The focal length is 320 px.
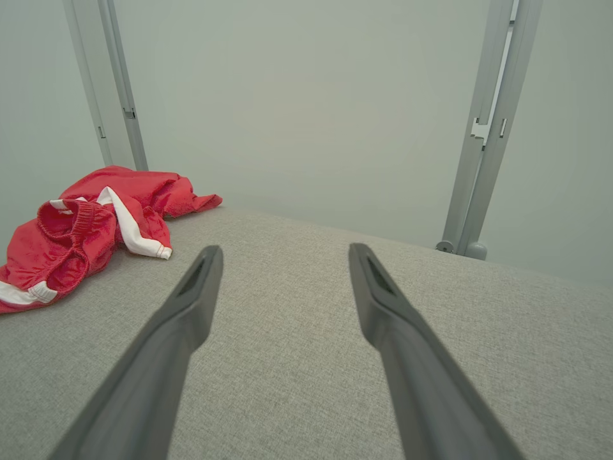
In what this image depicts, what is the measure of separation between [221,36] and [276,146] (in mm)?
306

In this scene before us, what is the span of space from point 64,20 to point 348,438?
1.11m

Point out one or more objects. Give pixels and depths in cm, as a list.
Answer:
- garment (83, 243): 36.0 cm

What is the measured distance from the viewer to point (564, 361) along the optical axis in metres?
0.27

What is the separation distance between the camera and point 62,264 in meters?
0.34

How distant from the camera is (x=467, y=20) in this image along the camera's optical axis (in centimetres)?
57.0

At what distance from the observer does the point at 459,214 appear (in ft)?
2.33

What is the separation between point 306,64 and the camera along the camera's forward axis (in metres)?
0.71

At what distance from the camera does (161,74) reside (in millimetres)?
891

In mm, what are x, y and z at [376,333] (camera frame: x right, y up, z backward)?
(18, -28, -86)

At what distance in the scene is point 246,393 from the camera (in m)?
0.23

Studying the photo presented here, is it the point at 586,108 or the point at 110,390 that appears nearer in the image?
the point at 110,390

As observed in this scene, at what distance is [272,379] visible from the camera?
0.24 meters

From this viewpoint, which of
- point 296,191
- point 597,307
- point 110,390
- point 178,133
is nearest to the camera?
point 110,390

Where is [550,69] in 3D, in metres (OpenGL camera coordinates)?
(0.413, 0.271, -0.559)

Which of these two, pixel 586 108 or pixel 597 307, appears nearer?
pixel 597 307

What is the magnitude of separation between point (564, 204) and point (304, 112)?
0.56 metres

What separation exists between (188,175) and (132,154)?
23.5 centimetres
